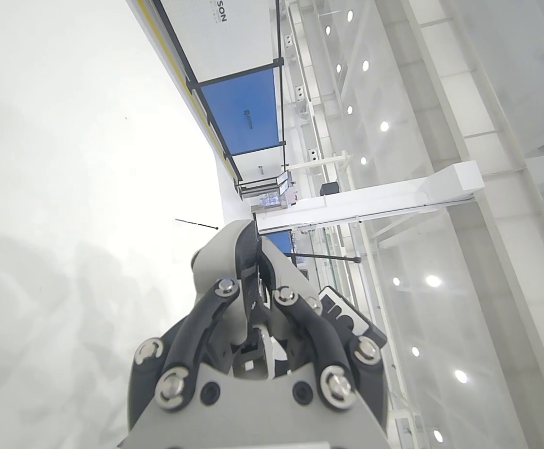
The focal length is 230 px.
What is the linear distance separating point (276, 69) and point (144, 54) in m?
2.35

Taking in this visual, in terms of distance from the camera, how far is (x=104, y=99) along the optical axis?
0.25m

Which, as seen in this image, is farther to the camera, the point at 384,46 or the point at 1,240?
the point at 384,46

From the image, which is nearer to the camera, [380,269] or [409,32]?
[409,32]

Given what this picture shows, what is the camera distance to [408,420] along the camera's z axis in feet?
13.01

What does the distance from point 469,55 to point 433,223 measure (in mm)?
2106

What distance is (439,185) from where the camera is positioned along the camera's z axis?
2.83 meters

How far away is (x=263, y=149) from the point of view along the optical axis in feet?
11.77

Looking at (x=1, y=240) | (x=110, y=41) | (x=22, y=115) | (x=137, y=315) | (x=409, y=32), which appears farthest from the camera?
(x=409, y=32)

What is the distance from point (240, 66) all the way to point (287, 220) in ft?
9.58

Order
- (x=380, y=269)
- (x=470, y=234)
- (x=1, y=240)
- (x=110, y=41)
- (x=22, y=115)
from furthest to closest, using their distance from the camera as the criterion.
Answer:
1. (x=380, y=269)
2. (x=470, y=234)
3. (x=110, y=41)
4. (x=22, y=115)
5. (x=1, y=240)

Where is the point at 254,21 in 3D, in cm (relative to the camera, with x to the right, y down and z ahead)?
(-13.7, -155.6, 175.9)

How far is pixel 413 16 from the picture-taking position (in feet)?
10.13

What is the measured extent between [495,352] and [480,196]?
1.83m

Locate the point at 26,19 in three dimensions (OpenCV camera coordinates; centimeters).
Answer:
(-20.2, -17.0, 16.5)

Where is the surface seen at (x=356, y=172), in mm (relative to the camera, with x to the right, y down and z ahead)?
(1863, -1143, 5114)

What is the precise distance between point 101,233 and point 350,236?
5781mm

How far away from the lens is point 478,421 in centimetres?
277.5

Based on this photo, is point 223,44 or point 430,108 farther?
point 430,108

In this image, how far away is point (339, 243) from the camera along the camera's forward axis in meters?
5.55

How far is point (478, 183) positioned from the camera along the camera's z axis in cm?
251.3

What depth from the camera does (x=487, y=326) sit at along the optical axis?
8.839ft

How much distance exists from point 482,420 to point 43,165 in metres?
4.63
